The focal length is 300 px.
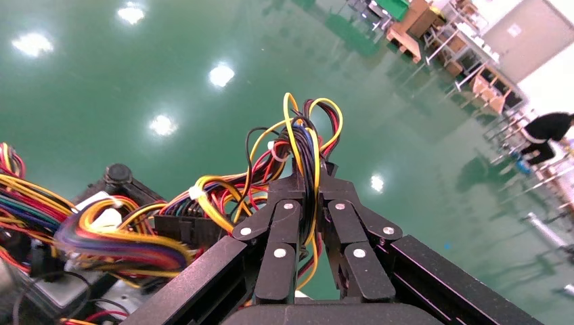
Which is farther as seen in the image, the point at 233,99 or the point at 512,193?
the point at 512,193

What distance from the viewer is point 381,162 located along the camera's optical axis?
279.6 cm

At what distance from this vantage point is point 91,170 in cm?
128.7

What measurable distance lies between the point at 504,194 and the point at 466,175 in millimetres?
858

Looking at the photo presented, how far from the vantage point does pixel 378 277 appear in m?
0.080

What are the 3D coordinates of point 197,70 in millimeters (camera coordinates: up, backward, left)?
(681, -2094, 653)

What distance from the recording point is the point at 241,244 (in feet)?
0.319

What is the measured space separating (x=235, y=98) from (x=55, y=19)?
1106 millimetres

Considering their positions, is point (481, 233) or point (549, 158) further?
point (549, 158)

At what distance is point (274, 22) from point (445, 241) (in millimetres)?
2848

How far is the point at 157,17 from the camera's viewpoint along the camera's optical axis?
2.180 m

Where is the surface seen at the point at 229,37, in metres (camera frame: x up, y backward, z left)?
(1.128, -2.588, 0.521)

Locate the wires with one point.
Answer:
(298, 136)

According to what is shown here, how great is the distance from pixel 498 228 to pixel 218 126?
337.0 centimetres

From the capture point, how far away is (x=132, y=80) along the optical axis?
5.604 ft

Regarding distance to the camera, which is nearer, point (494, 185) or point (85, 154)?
point (85, 154)

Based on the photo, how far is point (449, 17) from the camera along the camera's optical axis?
6.319 metres

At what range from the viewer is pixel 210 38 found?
7.922ft
